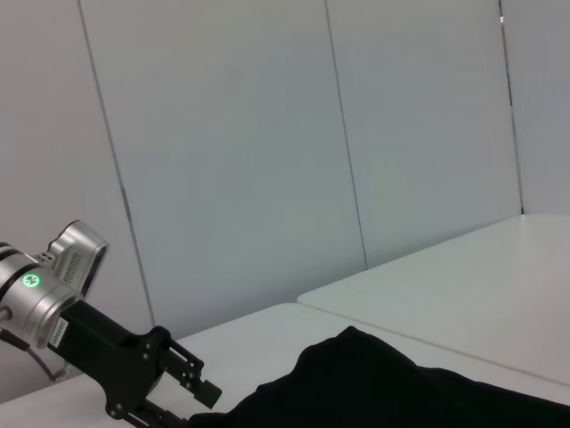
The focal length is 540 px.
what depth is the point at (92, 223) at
Approx. 769 millimetres.
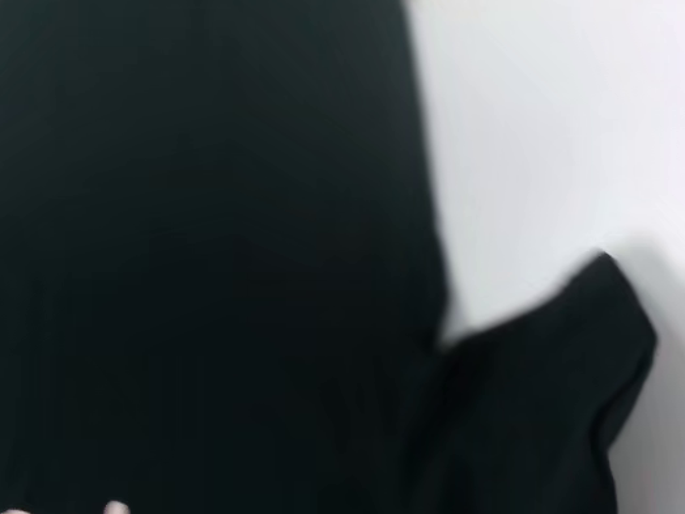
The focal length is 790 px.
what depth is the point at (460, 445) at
Approx. 297 millimetres.
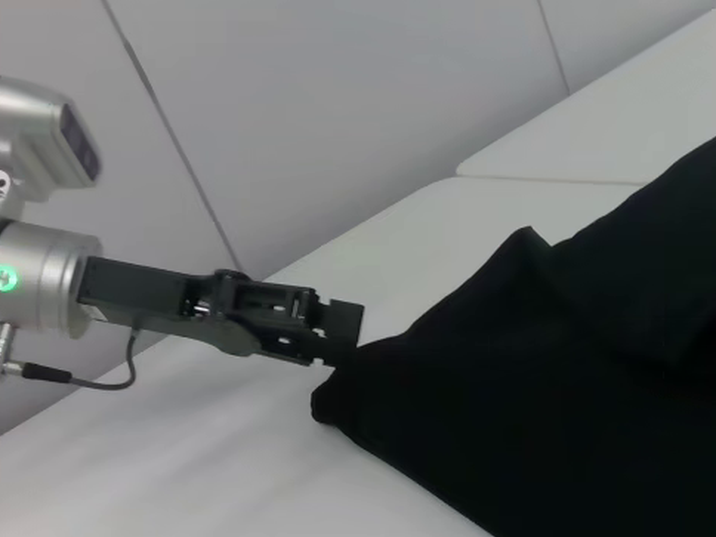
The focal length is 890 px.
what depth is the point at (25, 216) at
Approx. 757 millimetres.
